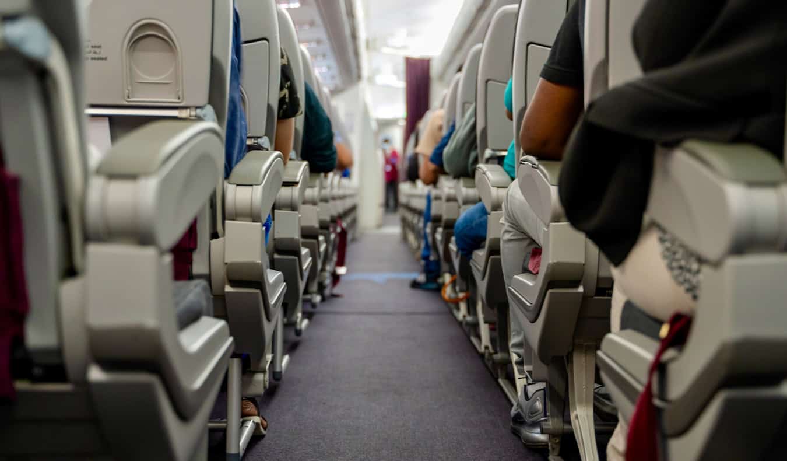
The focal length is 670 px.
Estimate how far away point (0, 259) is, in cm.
90.0
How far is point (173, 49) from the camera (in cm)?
137.0
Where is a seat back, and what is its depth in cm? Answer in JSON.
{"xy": [494, 83], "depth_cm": 209.3}
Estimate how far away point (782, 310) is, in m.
0.878
